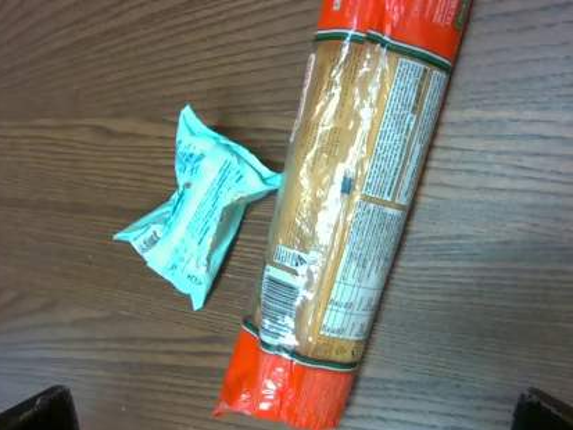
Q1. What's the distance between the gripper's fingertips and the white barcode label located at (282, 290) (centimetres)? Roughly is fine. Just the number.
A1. 17

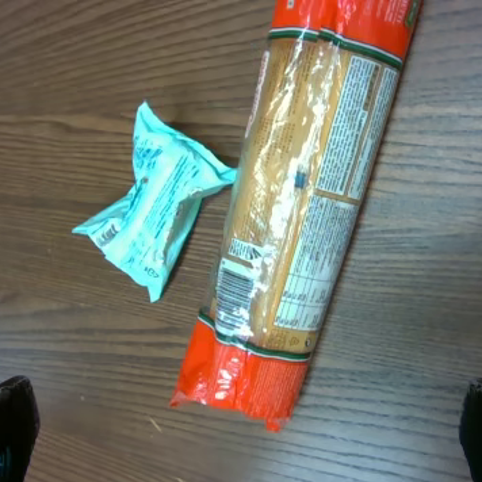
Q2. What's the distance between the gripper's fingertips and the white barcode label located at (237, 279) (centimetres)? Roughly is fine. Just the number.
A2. 17

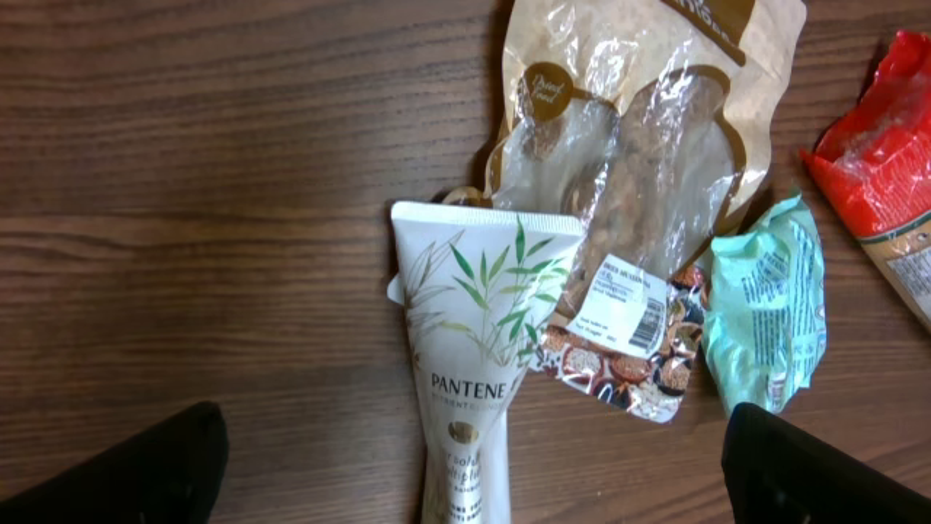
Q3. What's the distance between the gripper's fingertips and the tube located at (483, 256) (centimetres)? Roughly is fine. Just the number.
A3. 11

